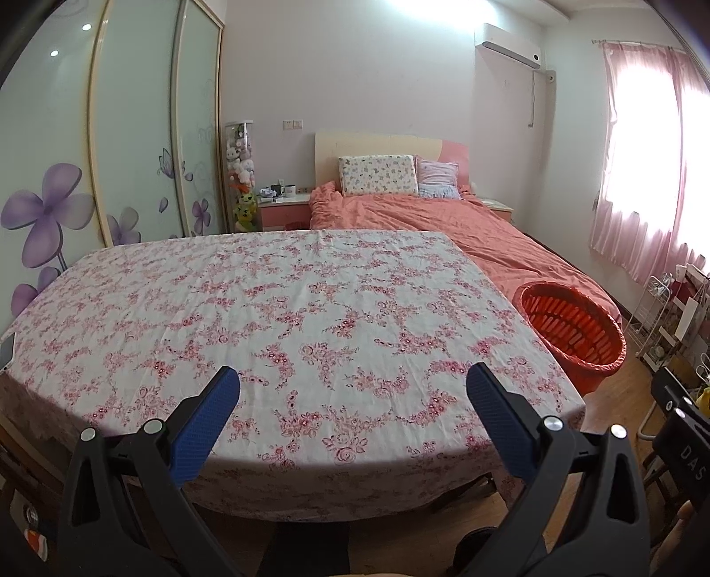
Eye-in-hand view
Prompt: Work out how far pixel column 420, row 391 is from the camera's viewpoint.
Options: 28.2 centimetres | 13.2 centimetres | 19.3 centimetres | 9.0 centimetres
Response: 28.2 centimetres

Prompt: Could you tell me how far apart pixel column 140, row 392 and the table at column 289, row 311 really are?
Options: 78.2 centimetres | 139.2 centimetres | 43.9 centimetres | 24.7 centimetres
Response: 24.7 centimetres

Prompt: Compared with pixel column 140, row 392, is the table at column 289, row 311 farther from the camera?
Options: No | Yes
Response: Yes

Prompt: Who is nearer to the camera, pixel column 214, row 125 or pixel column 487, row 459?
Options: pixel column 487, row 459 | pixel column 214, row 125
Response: pixel column 487, row 459

